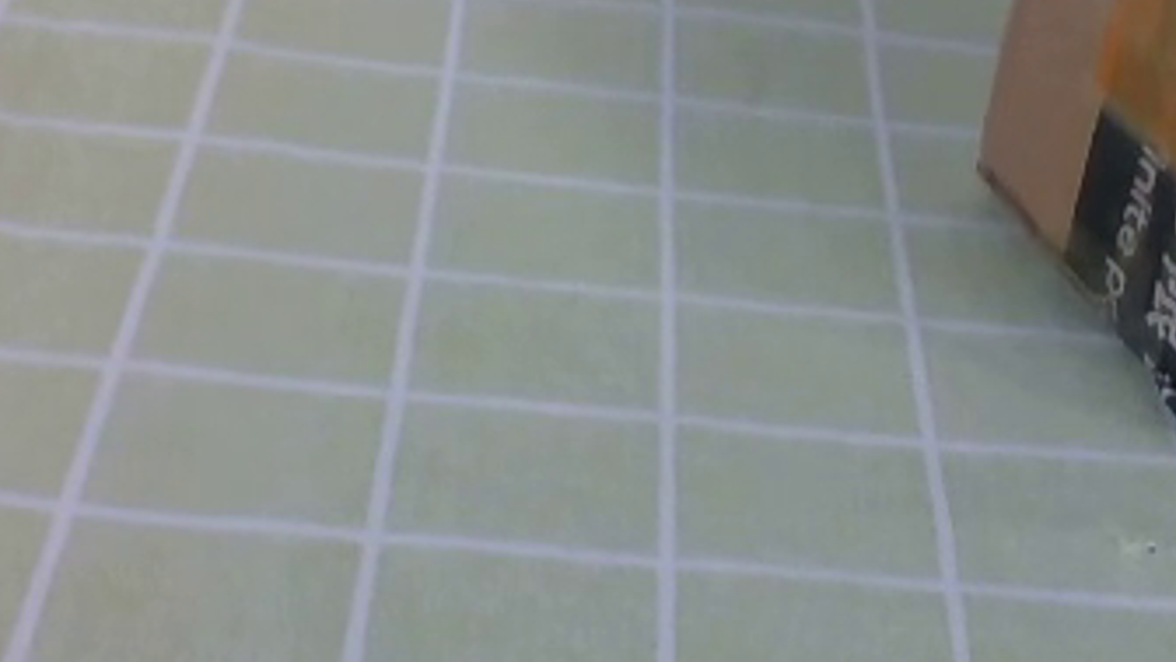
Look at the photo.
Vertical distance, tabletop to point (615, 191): 0 mm
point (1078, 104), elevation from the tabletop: 36 mm
